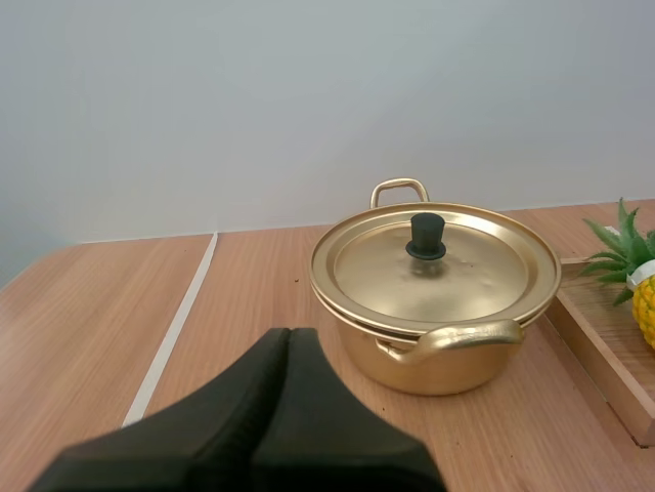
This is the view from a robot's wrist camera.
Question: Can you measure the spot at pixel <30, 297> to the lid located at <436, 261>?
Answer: 40.7 cm

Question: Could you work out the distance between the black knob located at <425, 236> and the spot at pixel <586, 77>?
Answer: 30.6 cm

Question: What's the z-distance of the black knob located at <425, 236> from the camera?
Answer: 26.8 cm

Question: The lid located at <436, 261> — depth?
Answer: 26.9 cm

